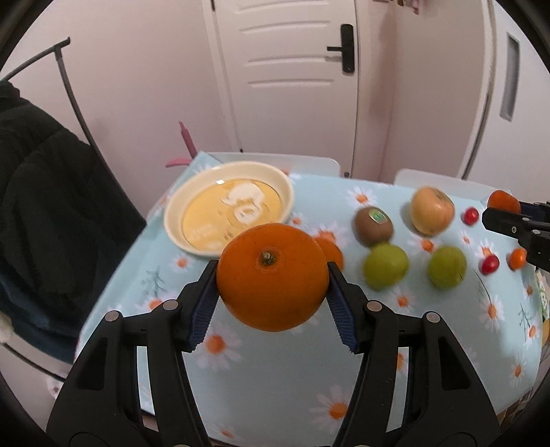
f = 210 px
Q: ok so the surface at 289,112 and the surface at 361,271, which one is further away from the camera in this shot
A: Farther: the surface at 289,112
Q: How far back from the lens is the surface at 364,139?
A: I'd say 111.8 centimeters.
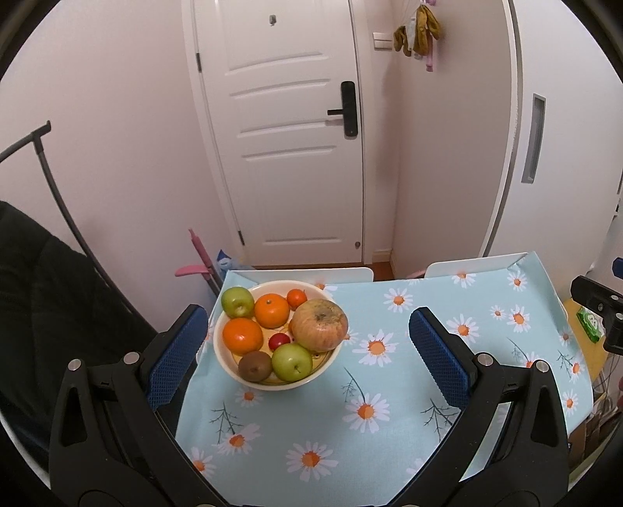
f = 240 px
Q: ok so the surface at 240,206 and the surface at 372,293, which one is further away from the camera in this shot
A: Farther: the surface at 240,206
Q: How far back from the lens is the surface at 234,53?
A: I'd say 84.6 centimeters.
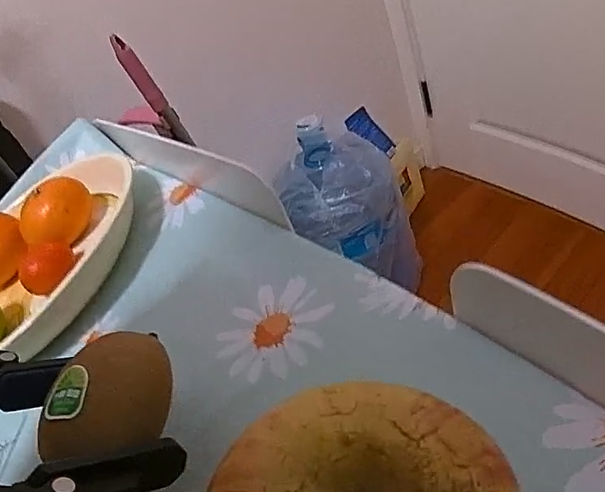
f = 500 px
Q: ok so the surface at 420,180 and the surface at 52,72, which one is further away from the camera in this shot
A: Farther: the surface at 420,180
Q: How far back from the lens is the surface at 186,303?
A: I'd say 25.1 centimeters.
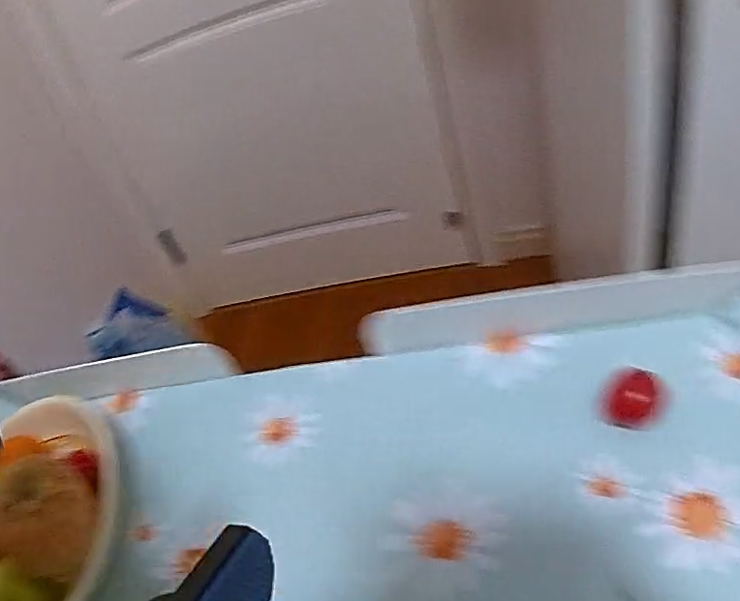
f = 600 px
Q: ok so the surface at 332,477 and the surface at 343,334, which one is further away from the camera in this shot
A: Farther: the surface at 343,334
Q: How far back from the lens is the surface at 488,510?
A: I'd say 29.2 centimeters.
